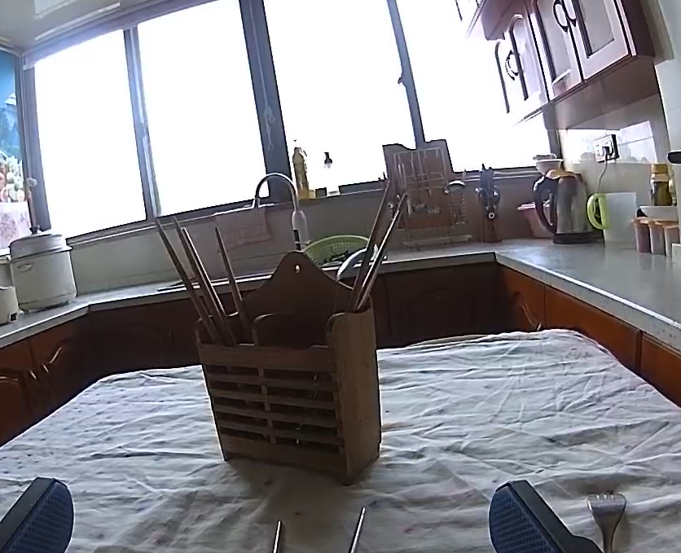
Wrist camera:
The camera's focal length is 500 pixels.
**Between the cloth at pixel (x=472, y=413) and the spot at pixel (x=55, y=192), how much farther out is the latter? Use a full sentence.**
Behind the cloth at pixel (x=472, y=413), at a greater camera distance, sits the spot at pixel (x=55, y=192), by 1.92 metres.

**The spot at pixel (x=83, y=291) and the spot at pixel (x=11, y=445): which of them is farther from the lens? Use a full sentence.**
Between the spot at pixel (x=83, y=291) and the spot at pixel (x=11, y=445), the greater distance from the camera belongs to the spot at pixel (x=83, y=291).

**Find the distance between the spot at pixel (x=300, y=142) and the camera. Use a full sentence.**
Measured from the camera, the spot at pixel (x=300, y=142) is 2.29 metres away.

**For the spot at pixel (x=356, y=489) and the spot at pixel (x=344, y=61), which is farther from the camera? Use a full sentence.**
Comparing how far the spot at pixel (x=356, y=489) and the spot at pixel (x=344, y=61) are from the camera, the farther is the spot at pixel (x=344, y=61).

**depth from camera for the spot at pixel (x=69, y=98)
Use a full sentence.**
From the viewpoint of this photo, the spot at pixel (x=69, y=98) is 2.34 metres away.

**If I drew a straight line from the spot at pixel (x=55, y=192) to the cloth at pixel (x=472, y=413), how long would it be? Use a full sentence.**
The vector from the spot at pixel (x=55, y=192) to the cloth at pixel (x=472, y=413) has a length of 2.62 metres.

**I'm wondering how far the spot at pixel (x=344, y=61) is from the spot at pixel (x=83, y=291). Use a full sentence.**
The spot at pixel (x=83, y=291) and the spot at pixel (x=344, y=61) sit about 1.67 metres from each other.

